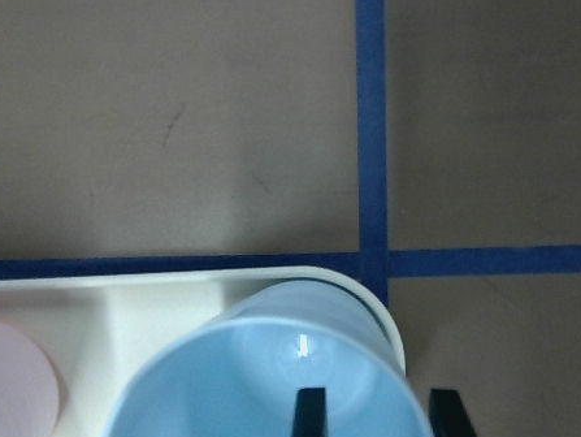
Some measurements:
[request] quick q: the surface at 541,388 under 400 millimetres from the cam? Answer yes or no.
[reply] Yes.
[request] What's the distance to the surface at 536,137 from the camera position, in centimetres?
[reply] About 20.1 centimetres.
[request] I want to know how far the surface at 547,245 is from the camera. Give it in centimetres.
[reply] About 20.5 centimetres.
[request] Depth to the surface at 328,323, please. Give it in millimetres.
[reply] About 166 millimetres.
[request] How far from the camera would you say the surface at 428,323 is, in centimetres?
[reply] About 21.3 centimetres.
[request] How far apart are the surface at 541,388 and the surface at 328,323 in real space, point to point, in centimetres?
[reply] About 9.7 centimetres.
